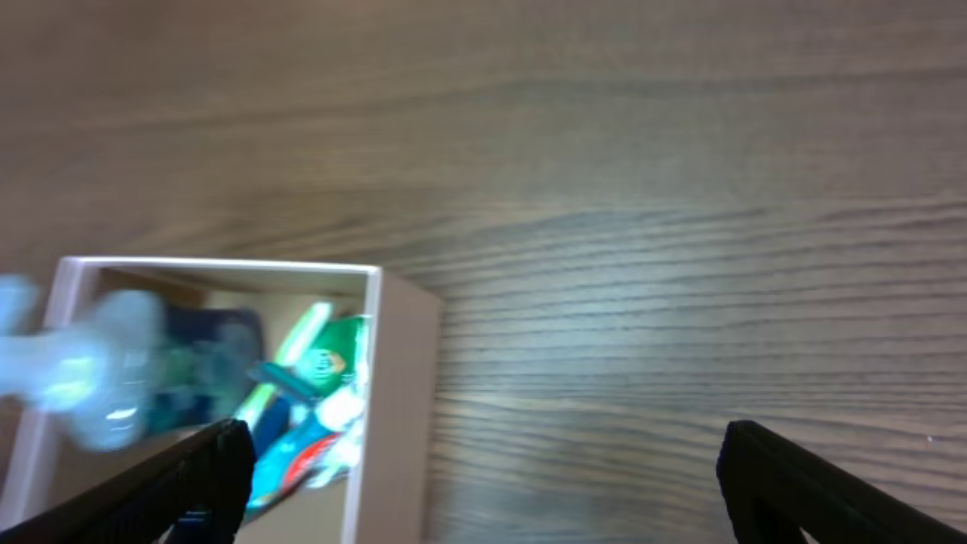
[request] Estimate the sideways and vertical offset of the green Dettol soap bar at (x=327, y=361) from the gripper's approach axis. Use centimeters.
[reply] To line the gripper up with the green Dettol soap bar at (x=327, y=361) in its own frame, it should move 9.4 centimeters left and 10.4 centimeters down.
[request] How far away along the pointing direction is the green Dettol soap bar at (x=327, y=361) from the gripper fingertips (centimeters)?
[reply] Estimated 17.6 centimeters.
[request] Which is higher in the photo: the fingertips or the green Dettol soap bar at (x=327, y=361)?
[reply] In the photo, the green Dettol soap bar at (x=327, y=361) appears higher than the fingertips.
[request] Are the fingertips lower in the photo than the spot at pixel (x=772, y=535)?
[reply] No.
